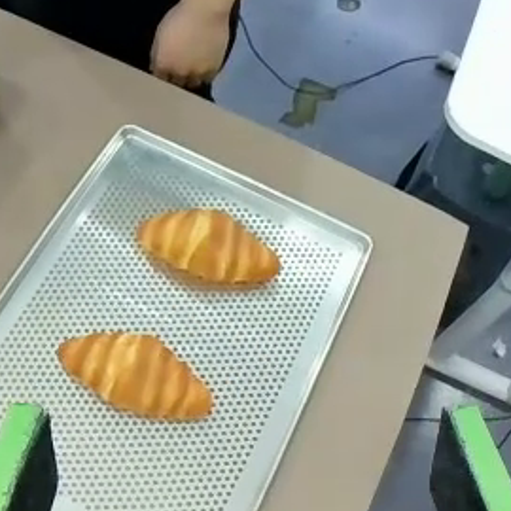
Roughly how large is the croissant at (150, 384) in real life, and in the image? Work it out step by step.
Real size ≈ 12.3 cm
Edges: (86, 336), (195, 418)
Size in pixels = √((195 - 86)² + (418 - 336)²) = 136 px
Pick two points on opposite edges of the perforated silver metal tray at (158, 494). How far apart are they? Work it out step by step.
Real size ≈ 31.0 cm
Edges: (10, 283), (295, 425)
Size in pixels = √((295 - 10)² + (425 - 283)²) = 318 px
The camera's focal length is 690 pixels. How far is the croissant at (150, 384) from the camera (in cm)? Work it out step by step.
Depth = focal length × real size / size in pixels = 690 × 12.3 / 136 = 62.4 cm
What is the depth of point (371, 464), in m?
0.617
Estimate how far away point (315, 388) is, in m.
0.644
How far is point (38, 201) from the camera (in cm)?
70.3
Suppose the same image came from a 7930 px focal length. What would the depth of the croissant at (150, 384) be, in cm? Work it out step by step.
Depth = focal length × real size / size in pixels = 7930 × 12.3 / 136 = 717.2 cm
